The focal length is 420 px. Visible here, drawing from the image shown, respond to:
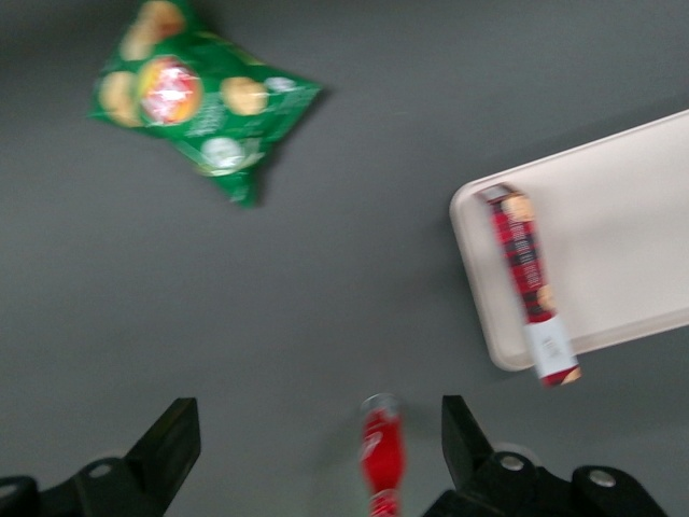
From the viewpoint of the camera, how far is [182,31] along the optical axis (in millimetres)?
444

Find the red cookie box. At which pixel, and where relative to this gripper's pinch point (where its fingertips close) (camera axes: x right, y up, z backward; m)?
(524, 270), offset (0.192, 0.046, -0.259)

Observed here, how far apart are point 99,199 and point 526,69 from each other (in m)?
0.534

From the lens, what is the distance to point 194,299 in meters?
0.557

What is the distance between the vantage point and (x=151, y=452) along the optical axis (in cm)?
11.4

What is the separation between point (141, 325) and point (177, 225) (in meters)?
0.155

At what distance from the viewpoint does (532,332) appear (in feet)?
1.436

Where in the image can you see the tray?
(614,238)

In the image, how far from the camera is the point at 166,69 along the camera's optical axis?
1.428 feet

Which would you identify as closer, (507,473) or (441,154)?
(507,473)

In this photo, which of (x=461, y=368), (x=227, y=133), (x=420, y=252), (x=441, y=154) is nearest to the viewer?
(x=227, y=133)

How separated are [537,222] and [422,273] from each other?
0.148 metres

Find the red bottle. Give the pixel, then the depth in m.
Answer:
[379, 453], 0.461 m

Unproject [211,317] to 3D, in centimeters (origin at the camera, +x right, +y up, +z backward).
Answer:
(-18.3, -7.1, -56.1)

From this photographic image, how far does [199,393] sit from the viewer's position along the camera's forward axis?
1.948ft

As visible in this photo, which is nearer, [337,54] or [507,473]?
[507,473]

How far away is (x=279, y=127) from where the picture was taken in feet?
1.564

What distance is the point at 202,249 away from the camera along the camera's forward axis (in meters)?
0.537

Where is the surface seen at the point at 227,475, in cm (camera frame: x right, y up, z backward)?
(-18.1, -31.9, -62.7)

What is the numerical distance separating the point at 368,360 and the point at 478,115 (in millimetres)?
332
